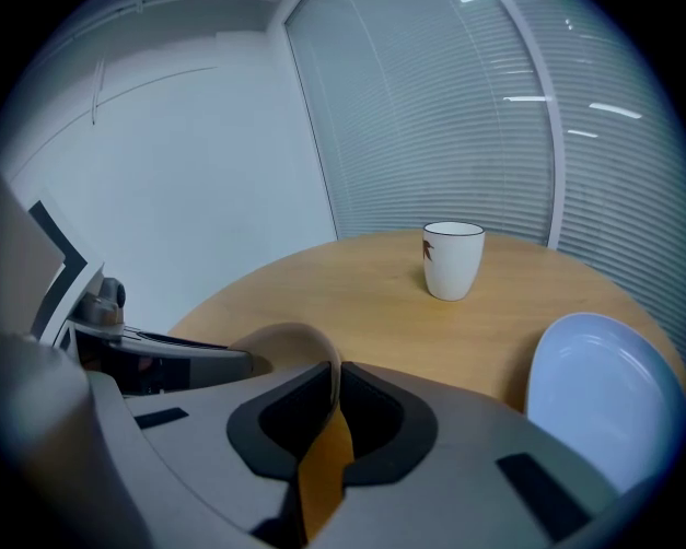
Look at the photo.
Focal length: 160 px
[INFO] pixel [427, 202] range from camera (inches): 22
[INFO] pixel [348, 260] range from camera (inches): 16
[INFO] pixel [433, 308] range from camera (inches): 8
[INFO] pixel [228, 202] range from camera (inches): 24
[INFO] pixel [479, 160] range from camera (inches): 14
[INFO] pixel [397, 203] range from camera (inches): 26
